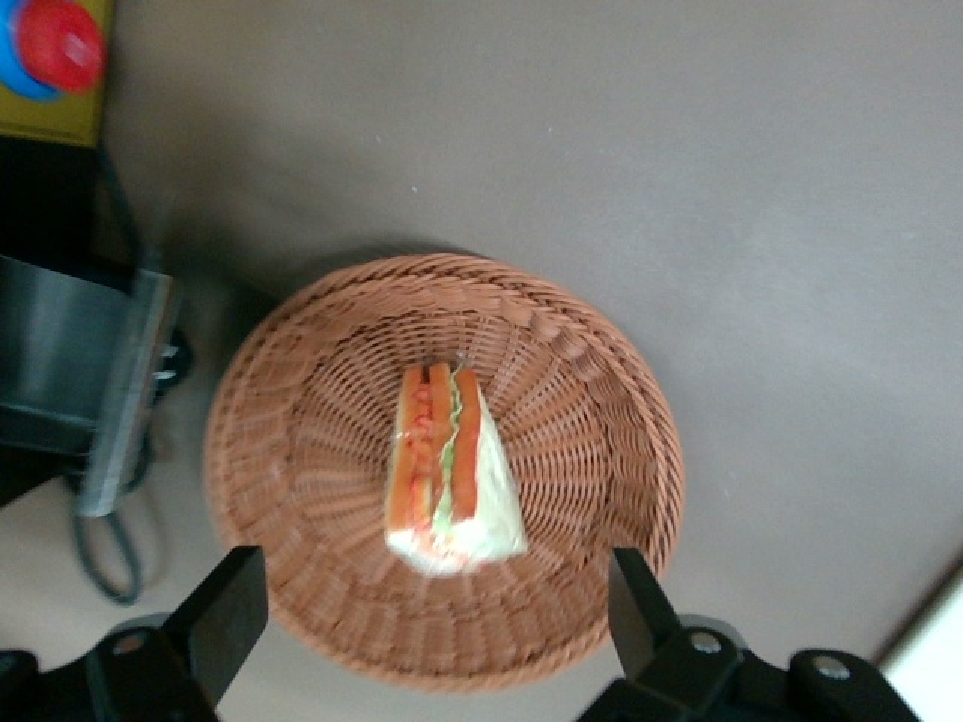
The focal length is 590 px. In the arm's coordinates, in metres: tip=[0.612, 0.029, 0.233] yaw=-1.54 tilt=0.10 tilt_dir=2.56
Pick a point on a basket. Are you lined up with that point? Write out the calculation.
Basket: pixel (303, 417)
Going straight down, the gripper lands at: (483, 368)
Error right in the image ≈ -0.122 m
Error up in the image ≈ -0.035 m
Image right, in the arm's axes = (cos(yaw), sin(yaw)) = (cos(-1.54), sin(-1.54)) = (0.031, -1.000)
Image up, in the arm's axes = (-sin(yaw), cos(yaw)) = (1.000, 0.031)
Move = error right × image right + error up × image up = -0.122 × (0.031, -1.000) + (-0.035) × (1.000, 0.031) = (-0.039, 0.121) m
Goal = tip + move = (0.612, 0.029) + (-0.039, 0.121) = (0.573, 0.150) m
Distance to move = √((-0.039)² + 0.121²) = 0.127 m
Lined up (within 0.02 m)? 0.127 ≥ 0.02, so no
